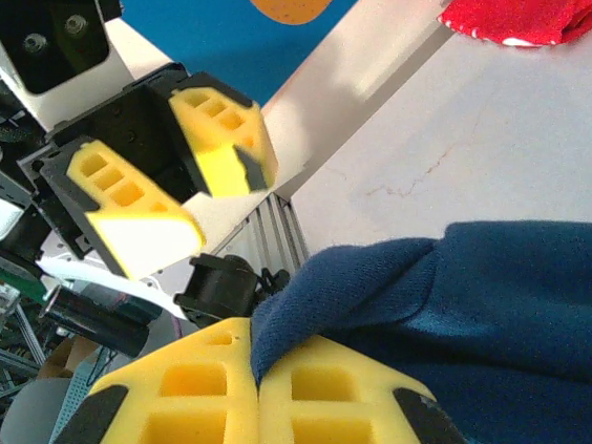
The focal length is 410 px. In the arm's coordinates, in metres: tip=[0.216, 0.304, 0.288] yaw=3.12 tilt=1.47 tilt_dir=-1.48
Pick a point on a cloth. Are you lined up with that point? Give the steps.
Cloth: at (479, 312)
Spot straight below the gripper: below the picture
Offset right in the picture ≈ 0.037 m
Offset up in the picture ≈ 0.005 m
Picture right, in the arm's axes = (cos(yaw), sin(yaw)) = (cos(3.12), sin(3.12)) = (-1.000, 0.022)
Picture up, in the arm's axes = (-sin(yaw), cos(yaw)) = (-0.022, -1.000)
Move = offset right · picture right + offset up · picture up = 0.037 · (-1.000, 0.022) + 0.005 · (-0.022, -1.000) = (-0.037, -0.004) m
Target = tip + move = (0.216, 0.304) + (-0.037, -0.004) = (0.179, 0.300) m
Length of the move = √((-0.037)² + (-0.004)²) = 0.037 m
Lined up (within 0.02 m)? 0.037 ≥ 0.02, so no
